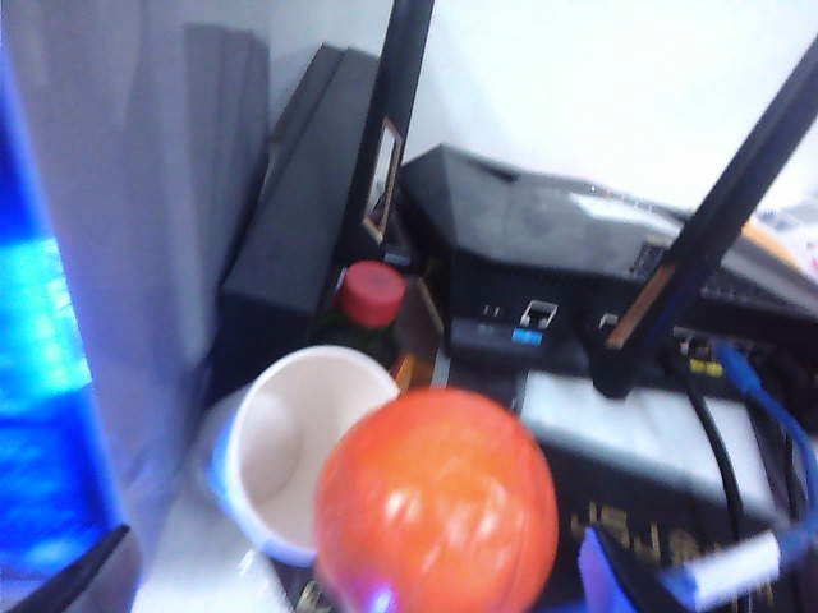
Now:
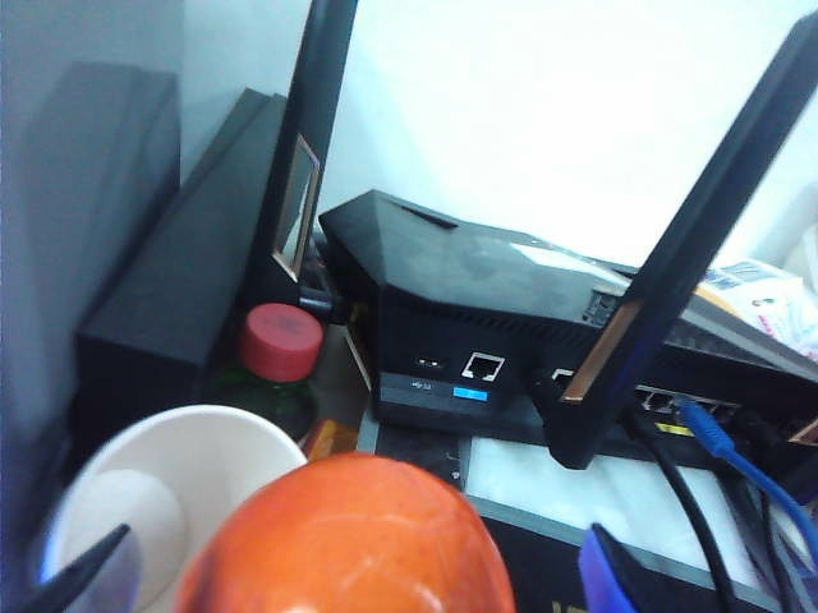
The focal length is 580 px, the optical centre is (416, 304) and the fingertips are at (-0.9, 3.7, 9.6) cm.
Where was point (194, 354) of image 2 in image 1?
[306, 305]
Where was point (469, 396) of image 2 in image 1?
[526, 338]
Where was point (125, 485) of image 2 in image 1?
[264, 408]
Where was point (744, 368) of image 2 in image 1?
[779, 315]
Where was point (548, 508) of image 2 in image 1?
[591, 431]
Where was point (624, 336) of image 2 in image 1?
[661, 293]
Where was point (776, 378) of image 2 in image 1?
[808, 326]
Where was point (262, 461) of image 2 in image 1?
[363, 389]
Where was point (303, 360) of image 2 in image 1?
[390, 310]
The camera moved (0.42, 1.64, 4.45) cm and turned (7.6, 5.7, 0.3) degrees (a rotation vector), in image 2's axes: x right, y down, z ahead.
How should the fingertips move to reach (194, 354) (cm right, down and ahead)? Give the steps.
In image 1: (306, 305)
Lens distortion: small
With the camera's turn undone = (306, 305) rotated by (-7.6, -5.7, -0.3) degrees = (244, 384)
Disparity in x = 244 - 194 = 50 px
Pixels from centre = 244 - 416 = -172 px
Depth = (focal length * move right - pixels from centre * move ahead) / disparity = (580 * 0.42 - (-172) * 4.45) / 50 = (243.6 - (-765.4)) / 50 = 1009 / 50 = 20.2 cm
Right of the camera = (x - centre x) * depth / focal length = (194 - 416) * 20.2 / 580 = -7.7 cm
Down from the camera = (y - centre y) * depth / focal length = (354 - 304) * 20.2 / 580 = 1.7 cm
From the fingertips = (right, down, depth) - fingertips = (-7.7, 1.7, 20.2) - (-0.9, 3.7, 9.6) = (-6.8, -2.0, 10.6) cm
Would the fingertips close on that exact spot? no
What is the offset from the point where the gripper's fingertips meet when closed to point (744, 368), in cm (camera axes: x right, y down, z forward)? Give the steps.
In image 1: (779, 315)
Lens distortion: small
With the camera's turn undone = (779, 315) rotated by (-7.6, -5.7, -0.3) degrees = (707, 388)
Disparity in x = 707 - 744 = -37 px
Pixels from centre = 707 - 416 = 291 px
Depth = (focal length * move right - pixels from centre * move ahead) / disparity = (580 * 0.42 - 291 * 4.45) / (-37) = (243.6 - 1294.95) / (-37) = -1051.35 / (-37) = 28.4 cm
Right of the camera: about 15.9 cm
Down from the camera: about 3.1 cm
From the fingertips = (right, down, depth) - fingertips = (15.9, 3.1, 28.4) - (-0.9, 3.7, 9.6) = (16.8, -0.6, 18.8) cm
Would the fingertips close on that exact spot? no
